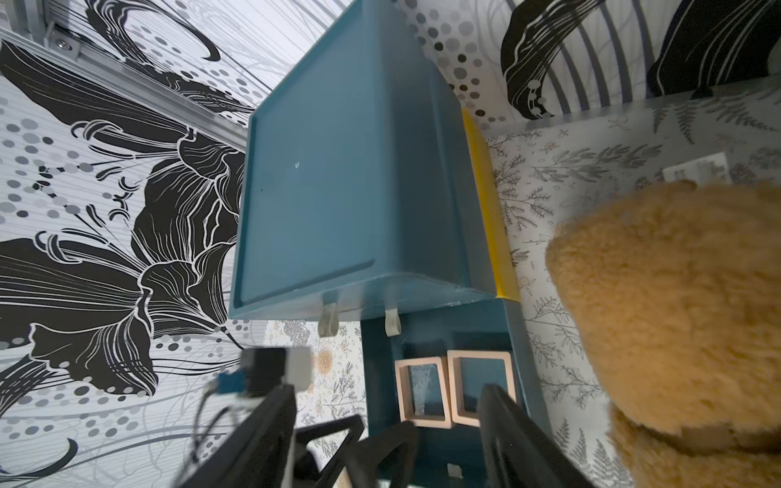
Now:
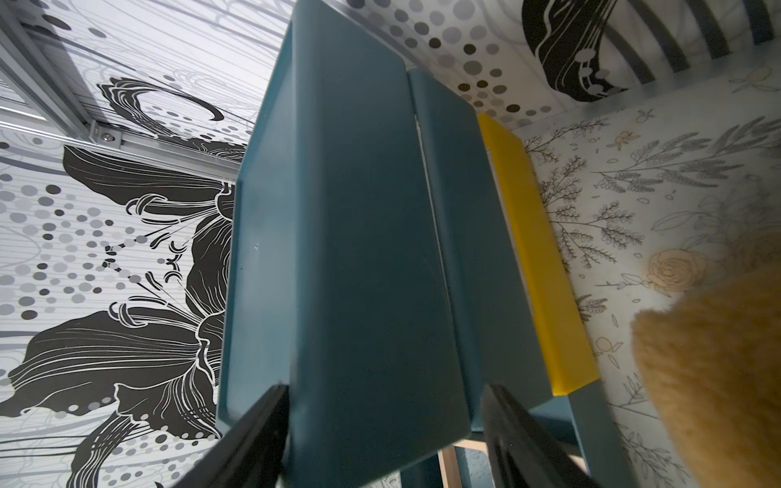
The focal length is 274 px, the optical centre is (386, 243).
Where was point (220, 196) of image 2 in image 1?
[183, 141]
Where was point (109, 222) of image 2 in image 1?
[47, 140]
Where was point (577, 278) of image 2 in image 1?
[511, 238]
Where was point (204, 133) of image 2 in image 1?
[187, 70]
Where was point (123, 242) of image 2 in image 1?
[63, 167]
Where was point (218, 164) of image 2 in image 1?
[187, 107]
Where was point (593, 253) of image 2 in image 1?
[523, 221]
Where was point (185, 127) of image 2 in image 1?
[167, 59]
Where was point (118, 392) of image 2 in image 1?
[35, 333]
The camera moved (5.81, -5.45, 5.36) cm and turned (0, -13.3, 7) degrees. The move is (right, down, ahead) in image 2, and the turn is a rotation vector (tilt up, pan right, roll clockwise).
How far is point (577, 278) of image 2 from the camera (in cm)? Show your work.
Same point in image 1: (511, 238)
Lens distortion: small
Without the rotation = (511, 238) rotated by (0, 13.3, -7) degrees = (597, 215)
Shift in y = 215 - 278 = -63 px
Pixels from centre = 215 - 243 = -28 px
Depth = (focal length * move down - pixels from centre * move ahead) / shift = (274 * (-5.45) - (-28) * 5.36) / (-63) = (-1493.3 - (-150.08)) / (-63) = -1343.22 / (-63) = 21.3 cm
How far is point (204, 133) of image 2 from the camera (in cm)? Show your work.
Same point in image 1: (187, 70)
Lens distortion: small, but non-square pixels can throw off triangulation
Depth by eye ≈ 43.6 cm
